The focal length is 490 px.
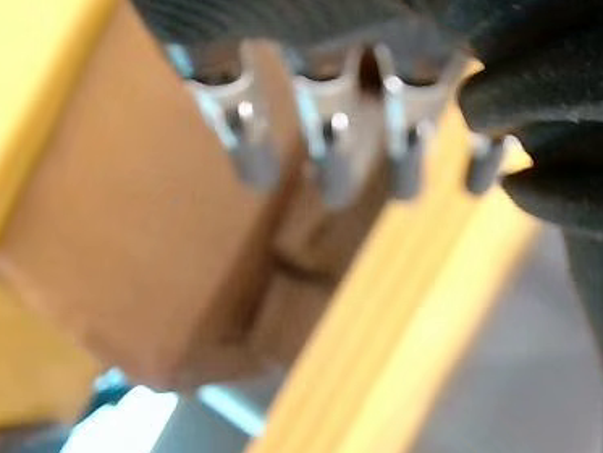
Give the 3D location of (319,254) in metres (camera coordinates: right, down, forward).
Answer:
(0.019, 0.028, 0.476)

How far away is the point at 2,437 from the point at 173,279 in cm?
44.0

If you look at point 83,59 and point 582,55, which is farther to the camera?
point 83,59

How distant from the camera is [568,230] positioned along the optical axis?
0.232 ft

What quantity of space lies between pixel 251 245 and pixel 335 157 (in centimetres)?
33.0

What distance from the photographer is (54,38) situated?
554mm

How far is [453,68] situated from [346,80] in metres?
0.030

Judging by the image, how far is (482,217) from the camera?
0.814 feet

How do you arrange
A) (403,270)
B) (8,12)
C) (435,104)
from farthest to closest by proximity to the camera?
(8,12), (403,270), (435,104)

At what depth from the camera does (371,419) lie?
0.246m

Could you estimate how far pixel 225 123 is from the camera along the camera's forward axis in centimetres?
14.4

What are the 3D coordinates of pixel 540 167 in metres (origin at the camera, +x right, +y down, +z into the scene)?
(0.036, -0.009, 0.073)

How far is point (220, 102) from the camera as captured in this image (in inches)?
5.39

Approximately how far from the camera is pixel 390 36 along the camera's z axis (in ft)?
0.334

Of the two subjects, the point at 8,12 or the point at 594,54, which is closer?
the point at 594,54

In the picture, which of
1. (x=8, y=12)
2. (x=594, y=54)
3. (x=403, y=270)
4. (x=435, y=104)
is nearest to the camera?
(x=594, y=54)

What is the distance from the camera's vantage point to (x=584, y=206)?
2.46 inches

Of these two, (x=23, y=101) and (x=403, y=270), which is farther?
(x=23, y=101)

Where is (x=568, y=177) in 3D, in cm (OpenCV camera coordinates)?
(3.7, -0.7, 6.6)

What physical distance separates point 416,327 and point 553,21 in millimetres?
201

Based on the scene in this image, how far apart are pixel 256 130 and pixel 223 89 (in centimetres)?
1.8

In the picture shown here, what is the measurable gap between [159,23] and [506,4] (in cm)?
6.9

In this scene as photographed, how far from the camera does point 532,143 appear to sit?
0.074m
